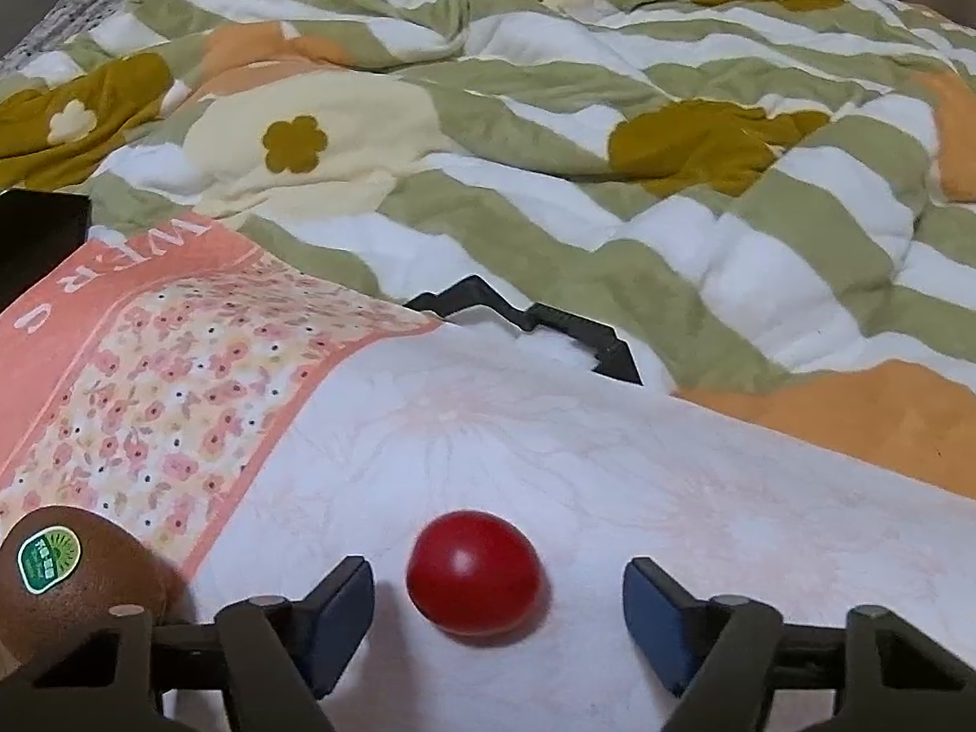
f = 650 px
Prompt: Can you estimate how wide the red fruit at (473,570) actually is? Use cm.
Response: ~3.3 centimeters.

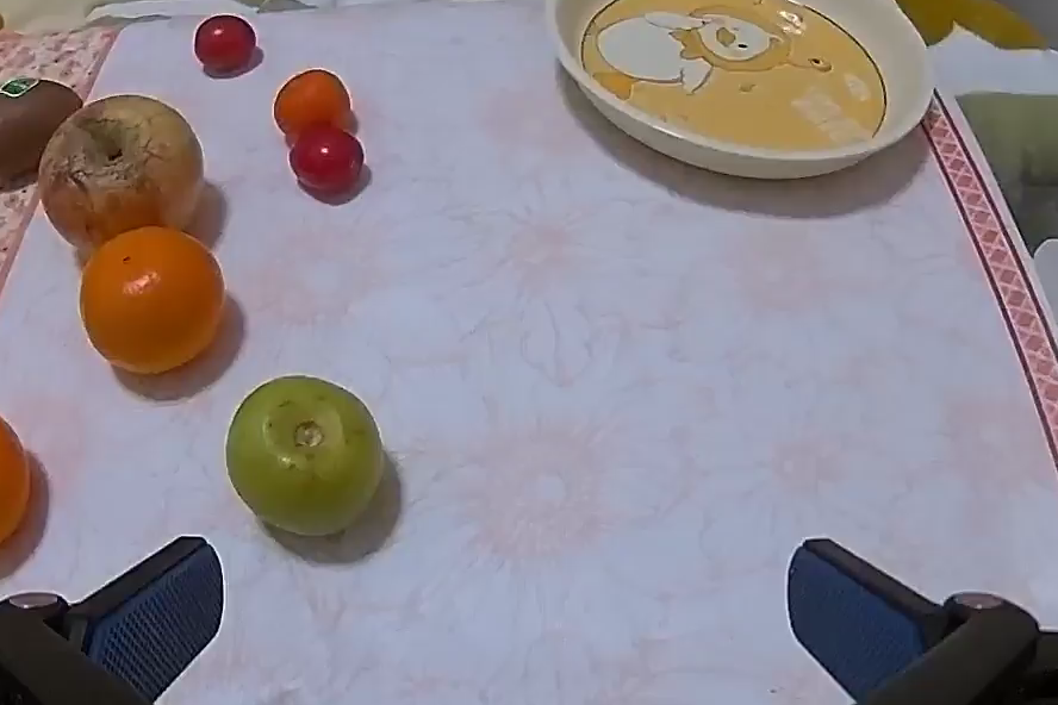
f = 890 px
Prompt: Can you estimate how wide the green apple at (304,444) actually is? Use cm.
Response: ~5.1 centimeters.

